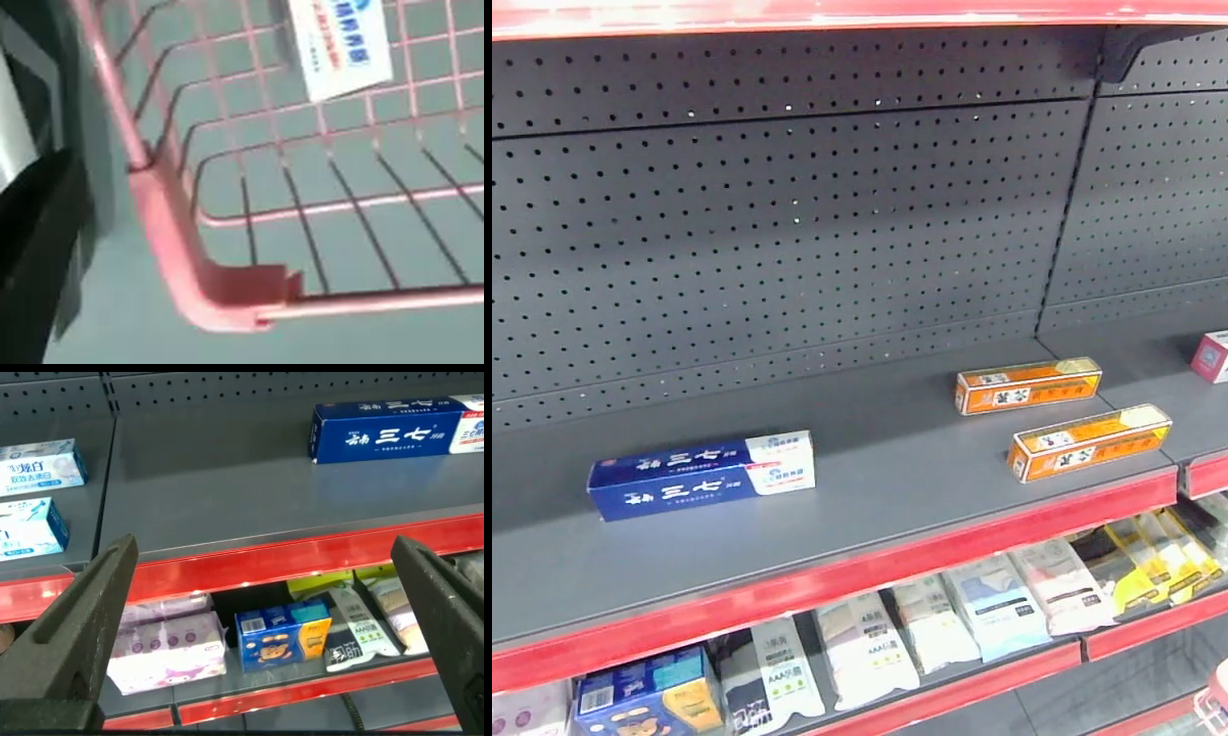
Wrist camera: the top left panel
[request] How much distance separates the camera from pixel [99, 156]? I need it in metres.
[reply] The depth is 1.031 m.
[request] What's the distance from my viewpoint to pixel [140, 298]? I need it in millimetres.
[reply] Approximately 1139 mm.
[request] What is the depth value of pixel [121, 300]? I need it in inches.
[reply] Roughly 44.9 in from the viewpoint.
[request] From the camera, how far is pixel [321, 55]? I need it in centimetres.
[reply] Maybe 30.2 cm.
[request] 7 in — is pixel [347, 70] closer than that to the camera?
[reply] No
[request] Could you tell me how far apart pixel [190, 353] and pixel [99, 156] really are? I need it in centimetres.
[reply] Around 38.4 cm.
